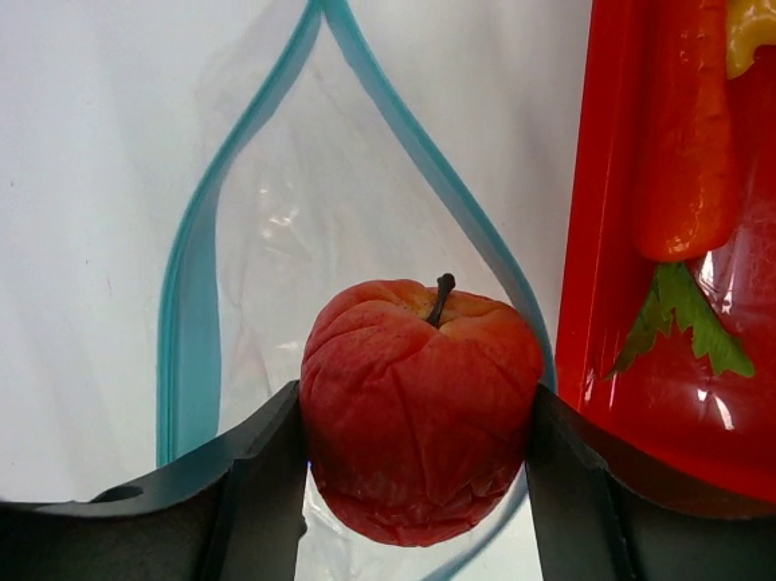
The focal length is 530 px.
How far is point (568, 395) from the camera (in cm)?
21.5
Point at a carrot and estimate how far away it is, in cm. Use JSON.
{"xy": [685, 204], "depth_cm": 21.1}
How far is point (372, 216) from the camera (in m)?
0.319
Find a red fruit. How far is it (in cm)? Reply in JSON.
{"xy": [416, 395], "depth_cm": 11.4}
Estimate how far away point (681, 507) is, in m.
0.064
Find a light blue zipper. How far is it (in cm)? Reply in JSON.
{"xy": [191, 352], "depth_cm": 40.8}
